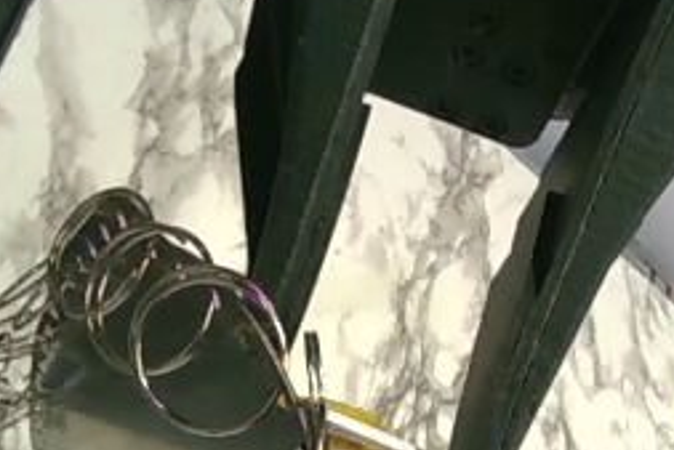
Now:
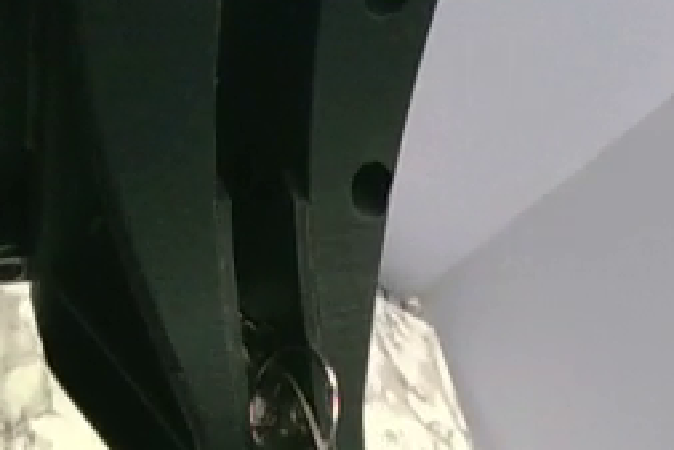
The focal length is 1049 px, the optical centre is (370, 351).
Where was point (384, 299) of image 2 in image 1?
[651, 277]
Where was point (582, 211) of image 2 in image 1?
out of view
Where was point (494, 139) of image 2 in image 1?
out of view
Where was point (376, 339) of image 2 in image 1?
[630, 322]
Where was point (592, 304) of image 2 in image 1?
out of view
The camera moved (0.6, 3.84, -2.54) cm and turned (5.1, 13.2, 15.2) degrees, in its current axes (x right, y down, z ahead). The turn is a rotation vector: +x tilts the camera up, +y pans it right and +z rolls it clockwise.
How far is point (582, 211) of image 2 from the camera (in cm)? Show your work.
Match in image 1: out of view, so can't triangulate
Depth by eye ≈ 106.6 cm
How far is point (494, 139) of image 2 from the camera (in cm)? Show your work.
Match in image 1: out of view, so can't triangulate
Depth by eye ≈ 102.9 cm
